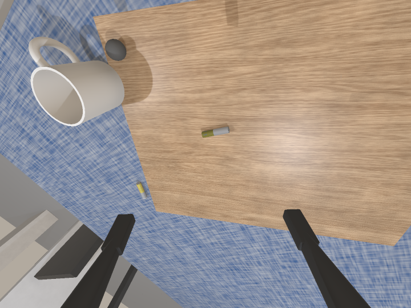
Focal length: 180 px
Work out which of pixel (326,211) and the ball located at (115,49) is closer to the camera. the ball located at (115,49)
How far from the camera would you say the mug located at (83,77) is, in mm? 224 millimetres
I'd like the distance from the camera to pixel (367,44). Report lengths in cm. 19.2 centimetres
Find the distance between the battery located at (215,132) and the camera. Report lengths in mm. 278 millimetres
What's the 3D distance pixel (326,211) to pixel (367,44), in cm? 26.0 centimetres
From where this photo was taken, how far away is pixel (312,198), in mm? 313 millimetres
